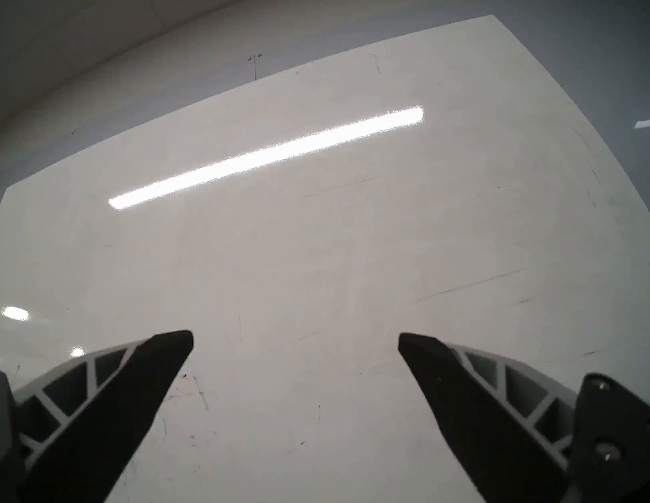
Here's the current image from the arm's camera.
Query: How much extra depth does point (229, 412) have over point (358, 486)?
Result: 2.2 in
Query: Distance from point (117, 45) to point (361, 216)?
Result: 77.8 in
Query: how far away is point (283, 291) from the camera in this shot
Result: 15.1 in
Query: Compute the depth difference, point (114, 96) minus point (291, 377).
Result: 42.0 in
